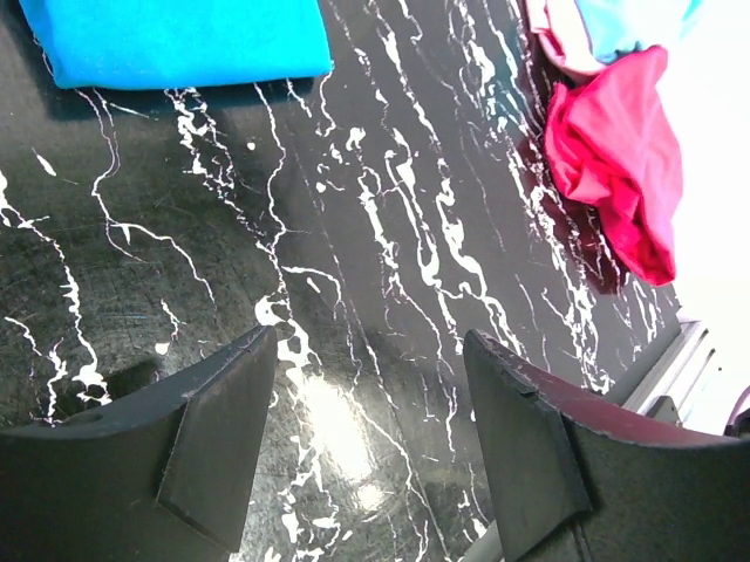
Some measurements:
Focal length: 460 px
gripper tip distance to the blue cloth at (108,43) - 0.17 m
